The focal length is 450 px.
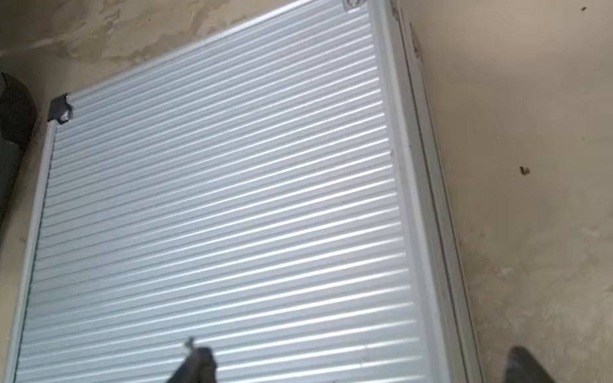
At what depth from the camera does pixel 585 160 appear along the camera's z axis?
18.8cm

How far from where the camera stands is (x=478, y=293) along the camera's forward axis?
19.9 cm

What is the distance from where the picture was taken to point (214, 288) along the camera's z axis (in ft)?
0.644

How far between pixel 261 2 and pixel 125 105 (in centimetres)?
11.9

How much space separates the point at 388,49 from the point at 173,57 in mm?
124

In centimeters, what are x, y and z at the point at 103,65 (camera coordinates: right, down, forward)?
(-16.4, -9.9, 37.9)

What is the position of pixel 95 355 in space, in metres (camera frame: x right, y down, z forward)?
(-0.089, 0.064, 0.218)

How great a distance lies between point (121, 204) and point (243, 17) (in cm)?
15.3

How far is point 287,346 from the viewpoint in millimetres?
174

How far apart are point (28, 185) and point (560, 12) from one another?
0.396m

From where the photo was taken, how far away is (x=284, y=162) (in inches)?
7.69

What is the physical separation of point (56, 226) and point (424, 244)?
0.635ft

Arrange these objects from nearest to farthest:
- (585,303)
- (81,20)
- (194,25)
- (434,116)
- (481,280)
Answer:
(585,303), (481,280), (434,116), (194,25), (81,20)

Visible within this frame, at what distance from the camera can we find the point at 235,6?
32.2 centimetres

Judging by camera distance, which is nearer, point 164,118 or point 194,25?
point 164,118

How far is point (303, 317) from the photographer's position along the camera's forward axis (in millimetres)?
174

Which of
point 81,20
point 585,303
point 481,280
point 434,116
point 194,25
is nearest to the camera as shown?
point 585,303

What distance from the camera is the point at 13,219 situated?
379 millimetres

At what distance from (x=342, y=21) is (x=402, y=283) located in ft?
0.366

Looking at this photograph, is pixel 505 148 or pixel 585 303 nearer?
pixel 585 303

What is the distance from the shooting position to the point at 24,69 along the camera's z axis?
1.414ft

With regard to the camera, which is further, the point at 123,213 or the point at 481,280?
the point at 123,213

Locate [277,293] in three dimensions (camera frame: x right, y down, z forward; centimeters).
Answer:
(-1.0, 3.5, 18.2)
